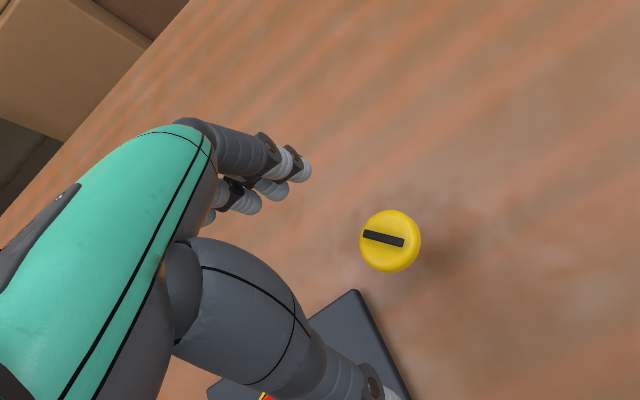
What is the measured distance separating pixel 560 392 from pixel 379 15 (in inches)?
11.63

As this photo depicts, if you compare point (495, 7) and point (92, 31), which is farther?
point (92, 31)

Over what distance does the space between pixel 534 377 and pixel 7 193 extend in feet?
11.43

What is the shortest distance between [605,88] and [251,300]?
0.24m

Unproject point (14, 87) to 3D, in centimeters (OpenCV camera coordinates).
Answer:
(-119.2, -43.9, 168.5)

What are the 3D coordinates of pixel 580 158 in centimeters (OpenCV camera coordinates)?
(14.5, -2.3, 24.0)

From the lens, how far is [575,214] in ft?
0.77

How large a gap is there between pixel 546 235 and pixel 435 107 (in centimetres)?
11.4

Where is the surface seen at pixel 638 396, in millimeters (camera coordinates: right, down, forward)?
(145, 90, 197)

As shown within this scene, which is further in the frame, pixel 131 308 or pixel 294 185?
pixel 294 185

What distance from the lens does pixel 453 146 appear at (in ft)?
0.94

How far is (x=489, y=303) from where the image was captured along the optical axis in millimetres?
244

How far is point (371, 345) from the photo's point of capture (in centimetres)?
26.6

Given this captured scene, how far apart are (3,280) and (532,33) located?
303mm

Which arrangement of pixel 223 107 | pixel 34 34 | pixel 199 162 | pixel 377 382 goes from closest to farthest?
pixel 199 162 → pixel 377 382 → pixel 223 107 → pixel 34 34

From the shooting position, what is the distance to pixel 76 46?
1655 millimetres

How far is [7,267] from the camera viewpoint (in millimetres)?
80

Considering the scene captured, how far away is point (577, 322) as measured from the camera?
218mm

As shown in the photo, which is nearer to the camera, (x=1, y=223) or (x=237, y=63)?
(x=237, y=63)

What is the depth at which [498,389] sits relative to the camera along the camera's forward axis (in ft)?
0.75

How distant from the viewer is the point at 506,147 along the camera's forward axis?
0.27 m

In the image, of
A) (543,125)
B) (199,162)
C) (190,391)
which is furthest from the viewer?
(190,391)

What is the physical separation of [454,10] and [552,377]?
0.25 metres
